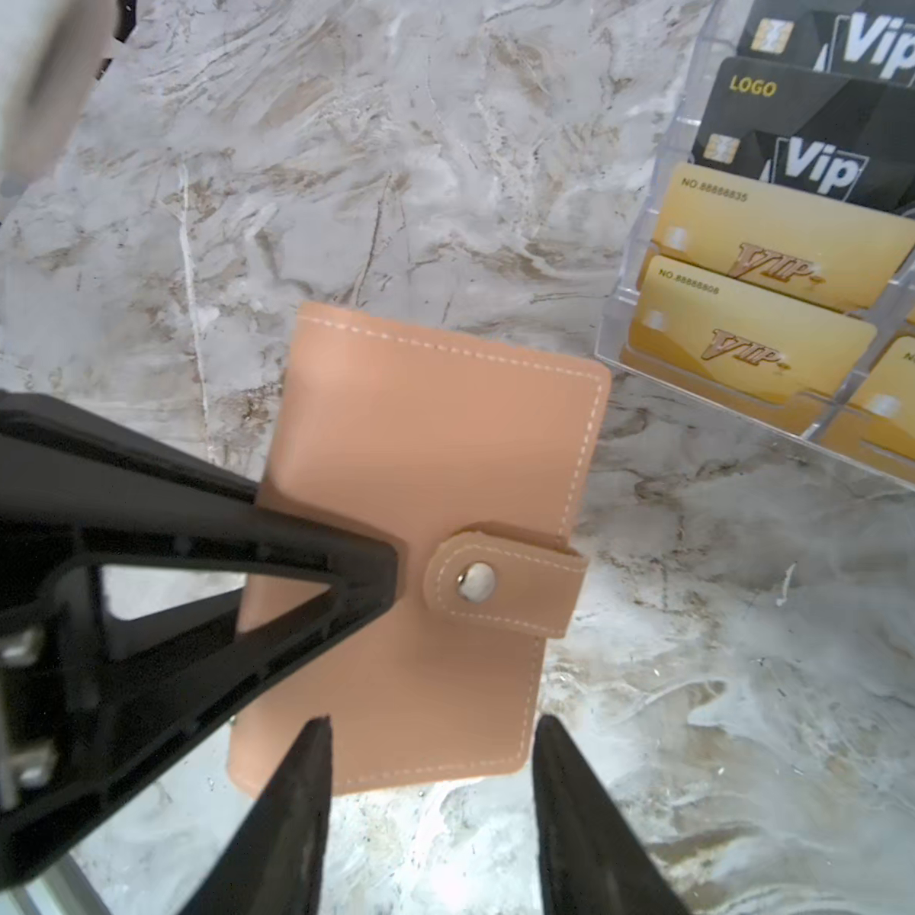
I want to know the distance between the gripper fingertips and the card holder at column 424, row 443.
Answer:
55 millimeters.
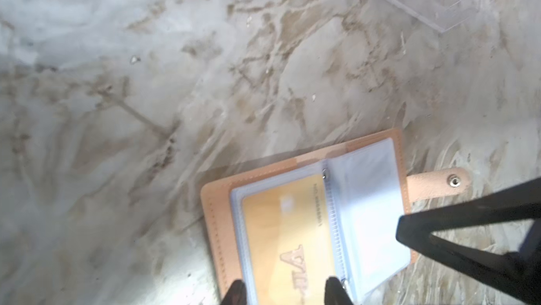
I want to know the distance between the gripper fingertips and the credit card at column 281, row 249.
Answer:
54 millimeters.
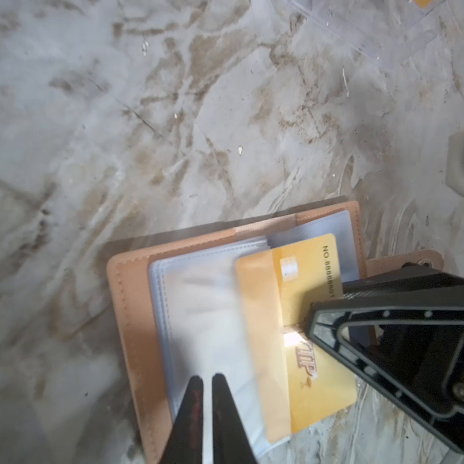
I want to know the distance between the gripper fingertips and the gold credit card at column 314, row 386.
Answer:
64 millimeters.
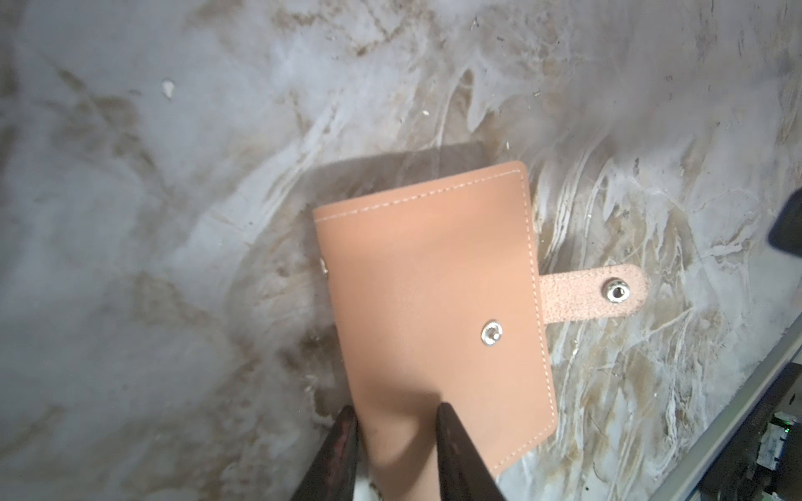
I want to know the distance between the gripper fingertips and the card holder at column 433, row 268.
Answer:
50 millimeters.
